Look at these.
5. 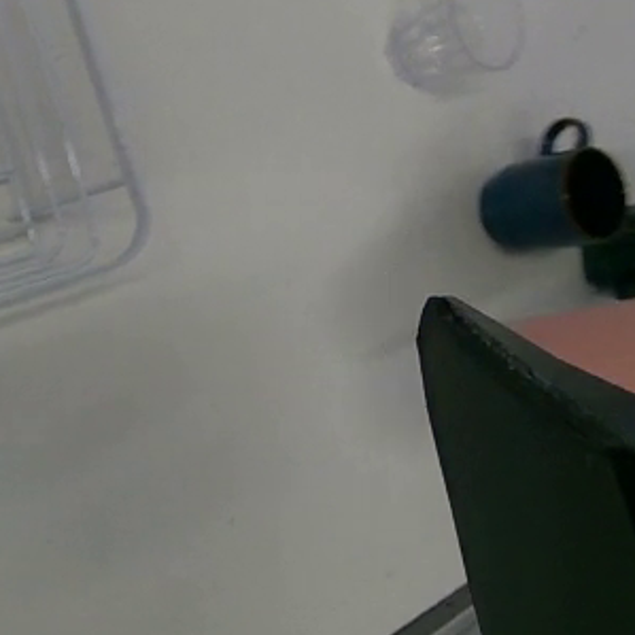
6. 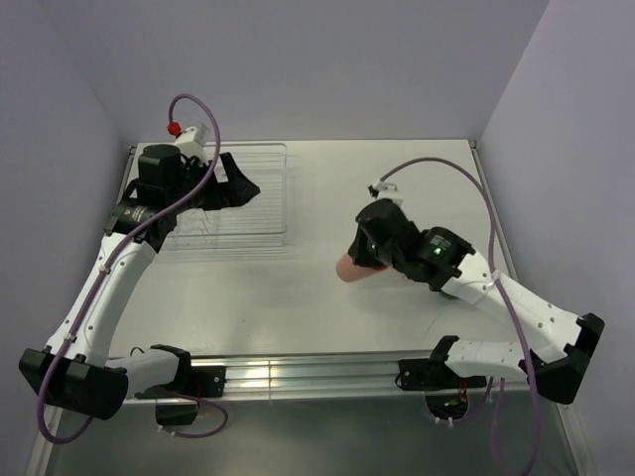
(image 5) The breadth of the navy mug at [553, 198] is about 0.09 meters.
